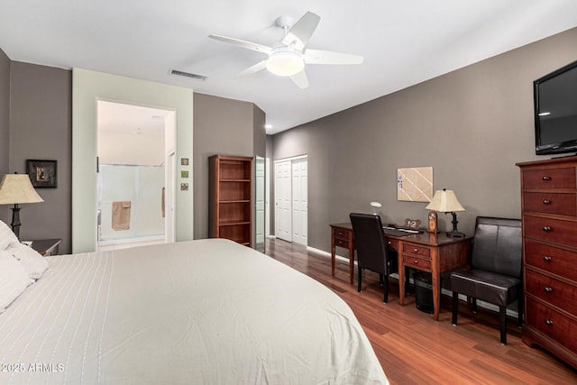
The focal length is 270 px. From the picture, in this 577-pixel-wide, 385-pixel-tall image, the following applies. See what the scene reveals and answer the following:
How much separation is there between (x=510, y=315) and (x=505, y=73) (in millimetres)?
2452

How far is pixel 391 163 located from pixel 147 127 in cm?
501

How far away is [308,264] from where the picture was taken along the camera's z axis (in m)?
4.65

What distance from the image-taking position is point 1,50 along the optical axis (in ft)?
8.98

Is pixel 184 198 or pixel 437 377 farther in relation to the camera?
pixel 184 198

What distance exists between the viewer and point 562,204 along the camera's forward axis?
1.88m

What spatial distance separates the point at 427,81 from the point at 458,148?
3.17 ft

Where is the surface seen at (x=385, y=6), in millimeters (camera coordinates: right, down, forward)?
(733, -1404, 2066)

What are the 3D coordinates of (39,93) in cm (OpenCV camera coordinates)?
(-282, -112, 309)

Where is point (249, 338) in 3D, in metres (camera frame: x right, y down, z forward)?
(-0.15, 0.56, 1.04)

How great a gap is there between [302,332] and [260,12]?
224cm

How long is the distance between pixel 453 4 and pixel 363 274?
338 centimetres

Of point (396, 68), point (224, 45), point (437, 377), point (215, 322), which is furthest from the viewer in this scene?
point (396, 68)

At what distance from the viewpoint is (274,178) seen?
6938mm

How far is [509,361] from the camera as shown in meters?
2.02

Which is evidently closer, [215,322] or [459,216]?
[215,322]

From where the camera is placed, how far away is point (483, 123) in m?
2.97

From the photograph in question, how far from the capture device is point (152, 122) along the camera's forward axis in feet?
17.7

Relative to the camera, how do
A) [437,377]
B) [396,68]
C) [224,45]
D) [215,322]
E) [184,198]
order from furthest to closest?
1. [184,198]
2. [396,68]
3. [224,45]
4. [437,377]
5. [215,322]

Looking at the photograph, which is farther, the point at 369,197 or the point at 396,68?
the point at 369,197

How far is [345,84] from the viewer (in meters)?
3.61

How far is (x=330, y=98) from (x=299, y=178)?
222 centimetres

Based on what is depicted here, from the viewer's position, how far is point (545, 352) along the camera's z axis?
2082 mm
